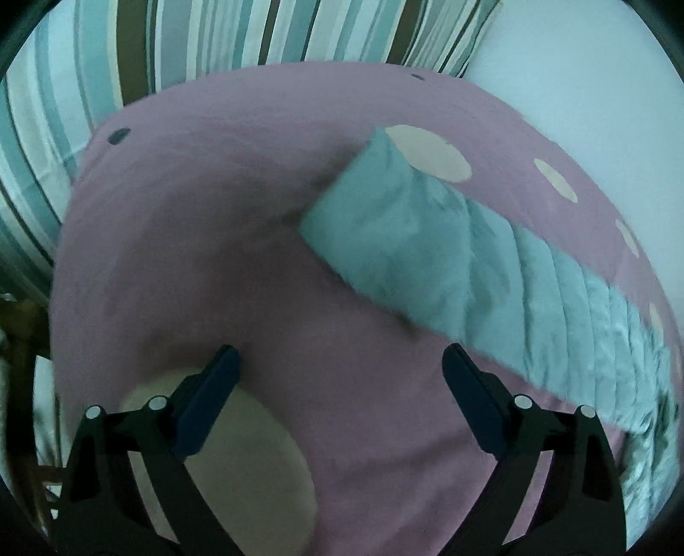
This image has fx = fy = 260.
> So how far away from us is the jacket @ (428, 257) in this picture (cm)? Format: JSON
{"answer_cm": 15.2}
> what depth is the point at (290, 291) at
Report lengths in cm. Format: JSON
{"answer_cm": 13.8}
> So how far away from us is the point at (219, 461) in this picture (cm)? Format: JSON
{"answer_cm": 8.7}
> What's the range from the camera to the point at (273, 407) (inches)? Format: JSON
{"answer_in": 4.2}
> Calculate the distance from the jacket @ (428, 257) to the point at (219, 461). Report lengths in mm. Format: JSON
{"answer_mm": 155}
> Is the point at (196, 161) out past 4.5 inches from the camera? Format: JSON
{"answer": true}
